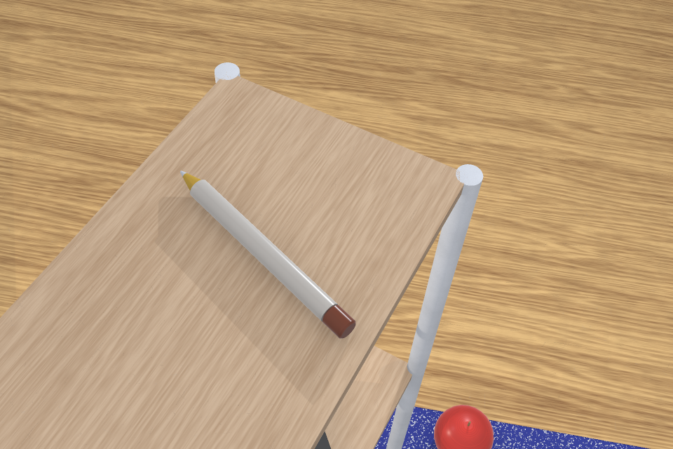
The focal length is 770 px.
The marker at pixel column 271, row 257 appears at a camera distance of 43.0 centimeters.
Measured from the camera, the surface at column 647, row 27 is 261.3 centimeters away.
Along the camera's viewing axis, the surface at column 312, row 157 is 49.0 centimeters out.
